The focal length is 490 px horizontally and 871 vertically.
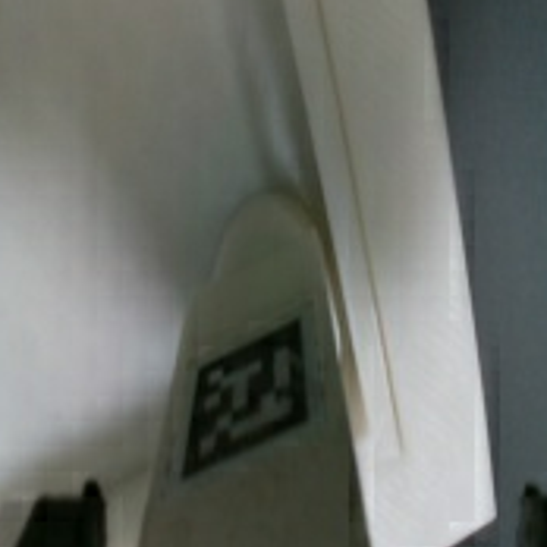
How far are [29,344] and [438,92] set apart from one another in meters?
0.114

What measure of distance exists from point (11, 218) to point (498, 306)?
0.449ft

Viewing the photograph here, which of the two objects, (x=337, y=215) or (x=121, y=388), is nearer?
(x=337, y=215)

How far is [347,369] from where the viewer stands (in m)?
0.118

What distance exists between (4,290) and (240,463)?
0.302 feet

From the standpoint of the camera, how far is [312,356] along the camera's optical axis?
0.281 feet

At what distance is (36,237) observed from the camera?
0.440 ft

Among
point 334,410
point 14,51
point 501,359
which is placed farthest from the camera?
point 501,359

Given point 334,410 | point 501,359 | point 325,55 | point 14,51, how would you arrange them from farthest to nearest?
point 501,359 > point 14,51 > point 325,55 > point 334,410

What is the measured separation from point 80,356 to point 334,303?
0.243 feet

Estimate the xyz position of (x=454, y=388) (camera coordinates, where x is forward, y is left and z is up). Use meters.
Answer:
(0.118, -0.043, -0.015)

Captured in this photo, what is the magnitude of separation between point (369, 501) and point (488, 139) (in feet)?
0.210

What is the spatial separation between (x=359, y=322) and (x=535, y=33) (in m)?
0.066

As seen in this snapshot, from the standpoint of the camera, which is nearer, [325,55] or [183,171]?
[325,55]

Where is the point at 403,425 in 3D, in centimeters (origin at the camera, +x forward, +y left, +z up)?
(11.9, -3.1, -2.1)

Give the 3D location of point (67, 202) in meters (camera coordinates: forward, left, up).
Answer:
(0.133, 0.055, 0.011)

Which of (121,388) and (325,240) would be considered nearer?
(325,240)

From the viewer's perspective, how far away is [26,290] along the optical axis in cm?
13.7

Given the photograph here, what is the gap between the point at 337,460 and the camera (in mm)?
71

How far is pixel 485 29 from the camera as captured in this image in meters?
0.129

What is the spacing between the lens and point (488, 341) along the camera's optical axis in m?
0.148

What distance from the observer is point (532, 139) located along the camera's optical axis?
0.444ft

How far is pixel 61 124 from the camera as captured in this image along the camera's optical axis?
12.8cm
